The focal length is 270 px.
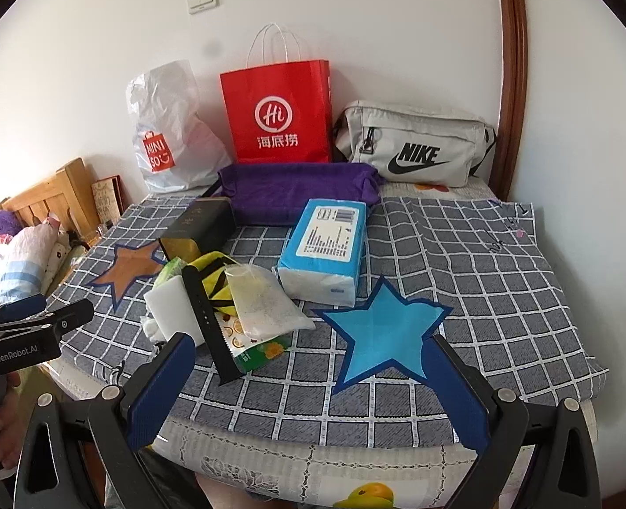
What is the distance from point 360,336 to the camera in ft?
0.945

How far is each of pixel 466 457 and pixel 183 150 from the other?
2.320ft

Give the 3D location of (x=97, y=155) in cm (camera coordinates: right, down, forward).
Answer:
(-82.7, -38.7, 74.6)

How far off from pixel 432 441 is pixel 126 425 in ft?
0.805

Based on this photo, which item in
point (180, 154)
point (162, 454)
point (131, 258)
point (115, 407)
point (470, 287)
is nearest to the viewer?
point (115, 407)

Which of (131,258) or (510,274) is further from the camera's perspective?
(131,258)

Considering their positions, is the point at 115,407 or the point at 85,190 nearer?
the point at 115,407

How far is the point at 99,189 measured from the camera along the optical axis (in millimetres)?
794

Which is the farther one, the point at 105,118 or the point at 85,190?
the point at 85,190

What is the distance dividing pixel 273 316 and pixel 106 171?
39.54 inches

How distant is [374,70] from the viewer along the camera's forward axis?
21.66 inches

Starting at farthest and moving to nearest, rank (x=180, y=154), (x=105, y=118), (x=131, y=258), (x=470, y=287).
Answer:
1. (x=105, y=118)
2. (x=180, y=154)
3. (x=131, y=258)
4. (x=470, y=287)

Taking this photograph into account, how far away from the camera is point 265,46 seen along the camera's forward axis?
52.9cm

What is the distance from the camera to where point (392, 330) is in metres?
0.289

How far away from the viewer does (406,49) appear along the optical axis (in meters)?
0.501

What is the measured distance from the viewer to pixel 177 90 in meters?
0.456

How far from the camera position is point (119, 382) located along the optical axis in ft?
0.769

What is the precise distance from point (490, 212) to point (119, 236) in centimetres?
80.0

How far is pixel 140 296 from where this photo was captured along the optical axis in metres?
0.349

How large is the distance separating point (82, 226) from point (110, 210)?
0.573 feet

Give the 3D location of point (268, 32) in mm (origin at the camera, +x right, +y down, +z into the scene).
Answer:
(-108, -556, 504)

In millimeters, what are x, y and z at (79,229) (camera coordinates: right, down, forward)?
(-1008, -114, 842)

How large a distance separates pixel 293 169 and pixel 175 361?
569mm
